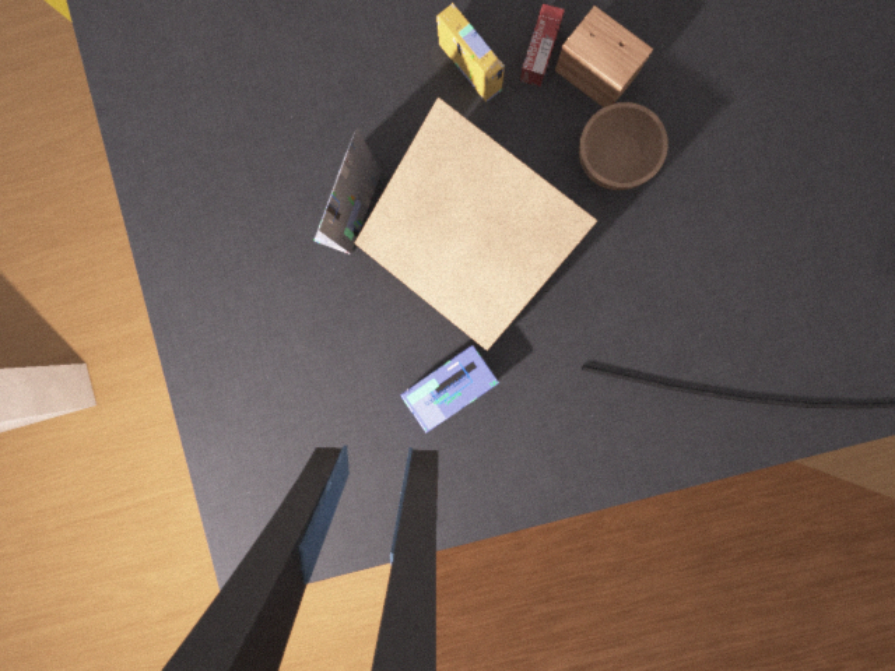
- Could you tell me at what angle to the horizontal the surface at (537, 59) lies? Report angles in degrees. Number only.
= 0
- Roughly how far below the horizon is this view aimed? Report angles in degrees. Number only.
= 87
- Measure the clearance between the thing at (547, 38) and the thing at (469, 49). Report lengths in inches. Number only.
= 0.8
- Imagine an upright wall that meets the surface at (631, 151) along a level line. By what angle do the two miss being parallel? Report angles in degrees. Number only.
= 90
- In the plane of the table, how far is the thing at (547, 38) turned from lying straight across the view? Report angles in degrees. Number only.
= 72
